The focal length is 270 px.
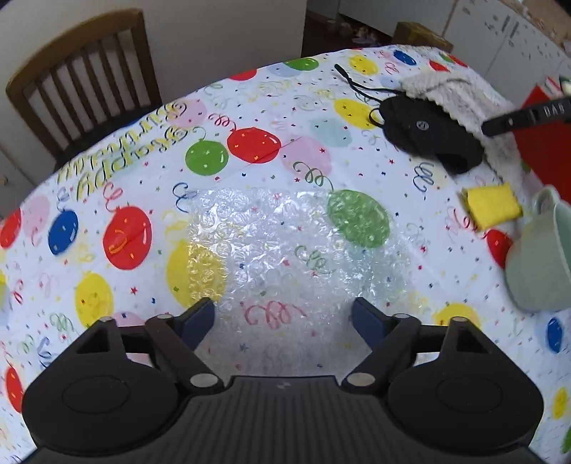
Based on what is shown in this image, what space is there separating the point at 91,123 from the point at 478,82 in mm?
1042

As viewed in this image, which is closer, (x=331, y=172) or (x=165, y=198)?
(x=165, y=198)

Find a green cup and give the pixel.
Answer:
(542,257)

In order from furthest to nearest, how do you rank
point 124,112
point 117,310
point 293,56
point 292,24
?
point 293,56, point 292,24, point 124,112, point 117,310

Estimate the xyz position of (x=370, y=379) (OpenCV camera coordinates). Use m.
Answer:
(0.023, 0.037, 0.061)

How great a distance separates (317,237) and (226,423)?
0.150 m

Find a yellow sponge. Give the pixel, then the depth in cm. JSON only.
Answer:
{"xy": [493, 205], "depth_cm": 19.6}

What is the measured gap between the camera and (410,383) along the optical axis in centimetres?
5.4

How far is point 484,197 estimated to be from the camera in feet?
0.651

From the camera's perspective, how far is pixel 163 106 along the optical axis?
235mm

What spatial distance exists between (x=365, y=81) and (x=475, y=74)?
33.5cm

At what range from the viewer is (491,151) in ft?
0.720

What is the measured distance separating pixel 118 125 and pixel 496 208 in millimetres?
900

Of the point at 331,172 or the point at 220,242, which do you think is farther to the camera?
the point at 331,172

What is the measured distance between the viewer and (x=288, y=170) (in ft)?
0.677

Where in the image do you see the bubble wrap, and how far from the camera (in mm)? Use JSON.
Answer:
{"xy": [278, 243], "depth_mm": 181}

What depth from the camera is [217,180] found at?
198 mm

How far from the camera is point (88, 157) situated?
20.3cm

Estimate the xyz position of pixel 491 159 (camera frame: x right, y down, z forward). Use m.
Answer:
(0.236, -0.090, 0.224)

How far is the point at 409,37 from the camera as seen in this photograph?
1.273 m
